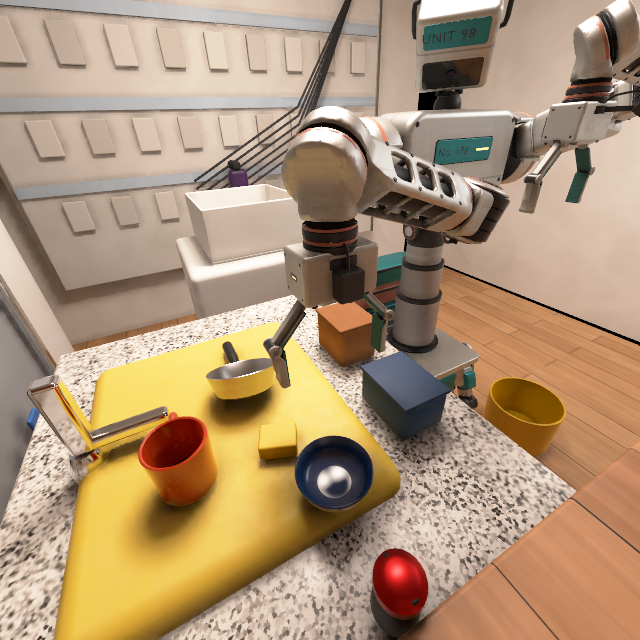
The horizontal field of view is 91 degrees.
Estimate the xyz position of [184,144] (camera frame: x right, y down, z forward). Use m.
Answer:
(-0.884, -1.145, 2.021)

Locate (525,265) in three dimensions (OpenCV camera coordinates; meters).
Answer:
(1.730, -0.459, 2.607)

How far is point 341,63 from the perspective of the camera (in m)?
2.26

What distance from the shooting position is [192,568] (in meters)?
0.34

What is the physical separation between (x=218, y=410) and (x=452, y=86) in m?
0.93

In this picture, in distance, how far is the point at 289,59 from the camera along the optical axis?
6.822 ft

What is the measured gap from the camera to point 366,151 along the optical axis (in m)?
0.30

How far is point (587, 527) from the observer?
13.60 inches

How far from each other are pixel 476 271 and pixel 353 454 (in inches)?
121.53

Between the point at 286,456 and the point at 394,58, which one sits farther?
the point at 394,58

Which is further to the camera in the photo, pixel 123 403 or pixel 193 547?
pixel 123 403

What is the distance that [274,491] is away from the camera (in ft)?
1.33

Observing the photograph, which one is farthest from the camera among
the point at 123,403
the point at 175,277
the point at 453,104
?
the point at 175,277

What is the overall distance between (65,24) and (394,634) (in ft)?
8.53

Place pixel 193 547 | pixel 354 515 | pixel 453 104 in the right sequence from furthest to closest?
pixel 453 104 > pixel 354 515 > pixel 193 547

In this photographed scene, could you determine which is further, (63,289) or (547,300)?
(547,300)

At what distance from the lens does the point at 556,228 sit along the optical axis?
232.7 cm

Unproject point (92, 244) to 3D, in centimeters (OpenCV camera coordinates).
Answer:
(-150.7, -50.0, 205.1)

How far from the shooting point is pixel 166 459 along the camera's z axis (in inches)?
16.77

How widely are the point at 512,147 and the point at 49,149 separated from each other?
2302 millimetres

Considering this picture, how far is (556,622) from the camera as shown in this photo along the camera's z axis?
0.922 feet

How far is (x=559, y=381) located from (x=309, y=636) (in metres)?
2.04

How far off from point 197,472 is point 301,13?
8.965 feet
